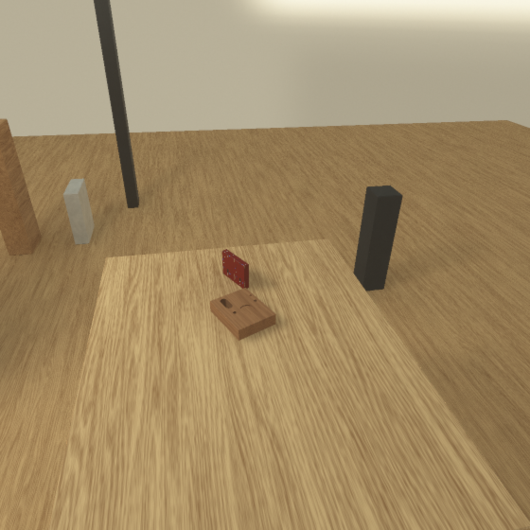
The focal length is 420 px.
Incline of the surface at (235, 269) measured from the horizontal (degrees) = 90
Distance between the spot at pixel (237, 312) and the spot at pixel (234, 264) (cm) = 17.5
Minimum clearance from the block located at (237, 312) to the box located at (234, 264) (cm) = 3.3
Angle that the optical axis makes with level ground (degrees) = 32
